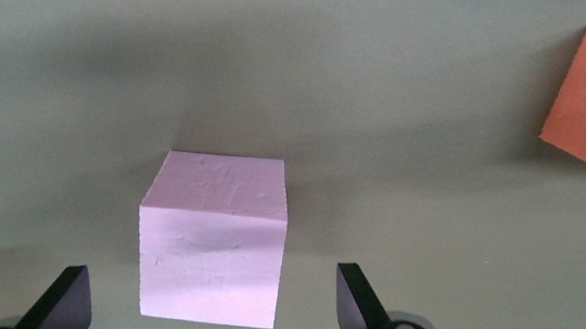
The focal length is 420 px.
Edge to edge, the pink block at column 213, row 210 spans 6 cm.
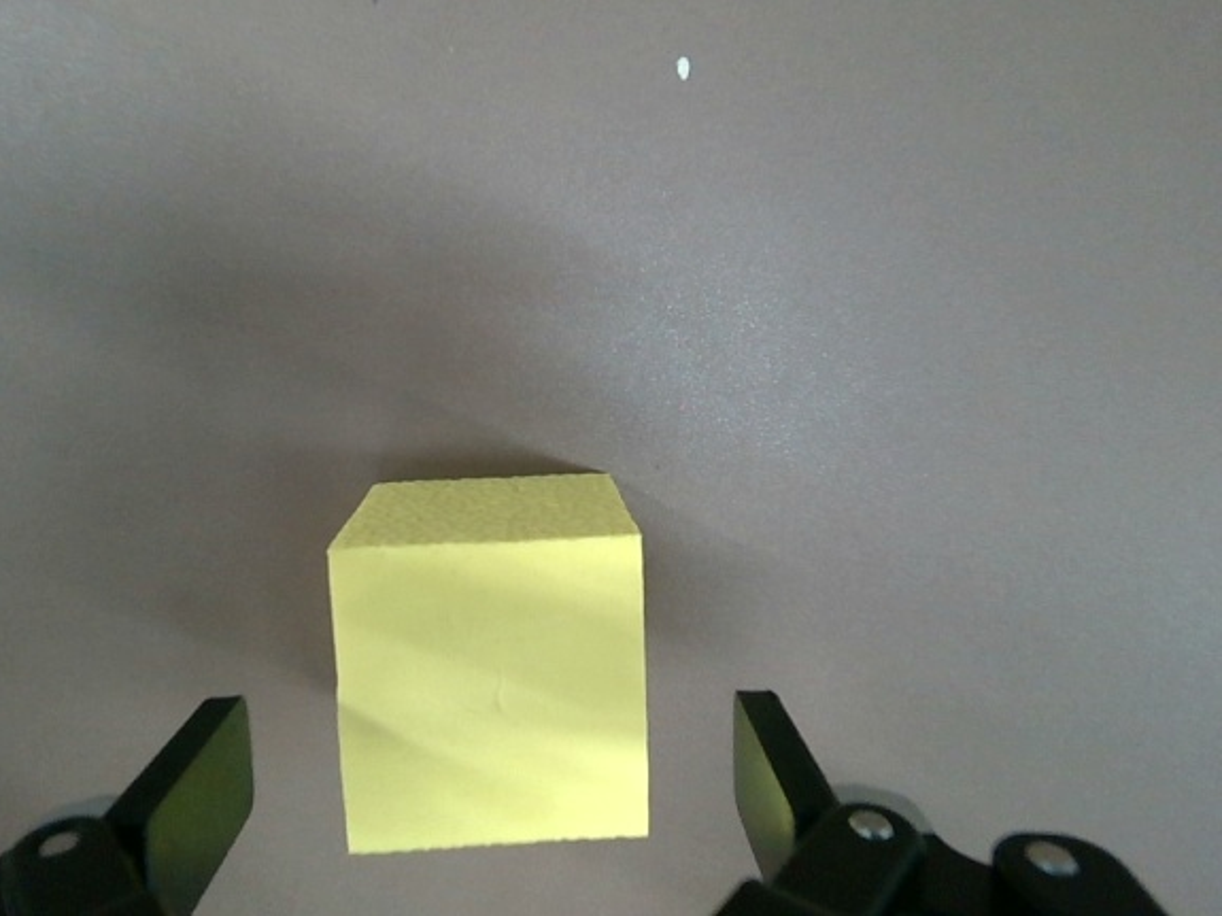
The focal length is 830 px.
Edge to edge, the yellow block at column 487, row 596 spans 6 cm.
